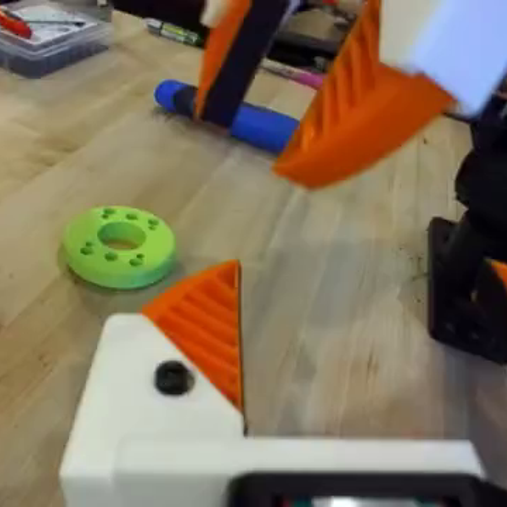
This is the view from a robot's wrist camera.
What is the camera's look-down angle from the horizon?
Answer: 36 degrees
